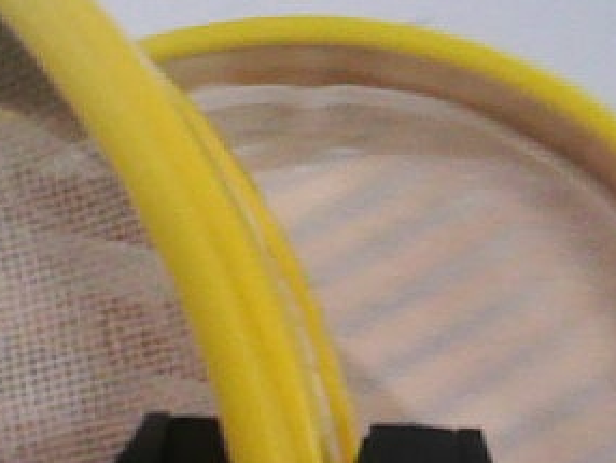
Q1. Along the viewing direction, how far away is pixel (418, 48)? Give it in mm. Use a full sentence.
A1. The camera sees pixel (418, 48) at a depth of 251 millimetres.

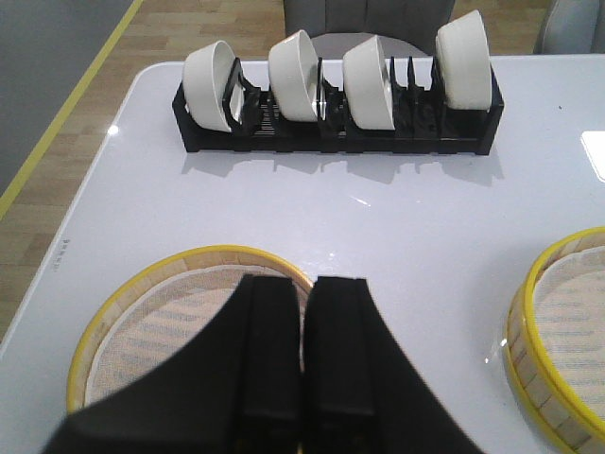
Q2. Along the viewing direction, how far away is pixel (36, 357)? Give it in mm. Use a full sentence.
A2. The camera sees pixel (36, 357) at a depth of 451 millimetres.

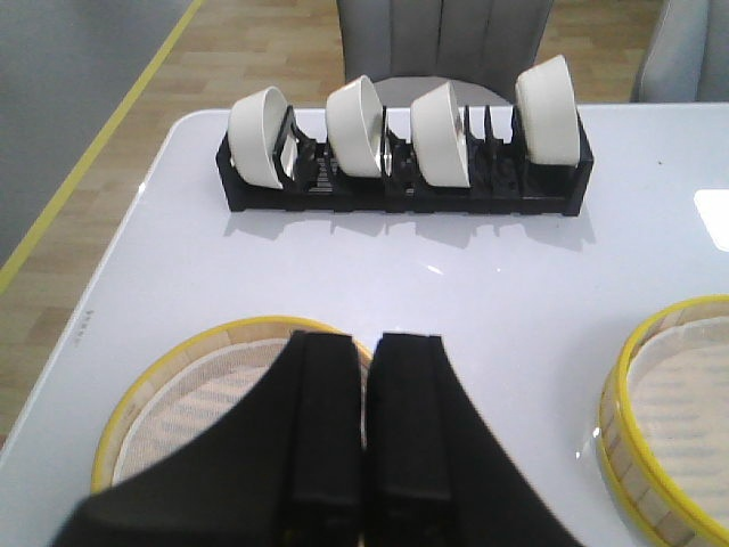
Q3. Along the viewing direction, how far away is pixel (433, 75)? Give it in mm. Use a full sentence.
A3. The camera sees pixel (433, 75) at a depth of 1233 millimetres.

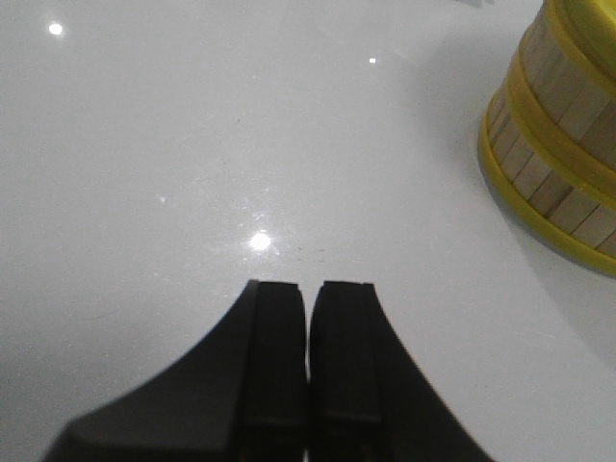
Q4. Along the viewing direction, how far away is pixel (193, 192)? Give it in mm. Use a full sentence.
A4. The camera sees pixel (193, 192) at a depth of 339 millimetres.

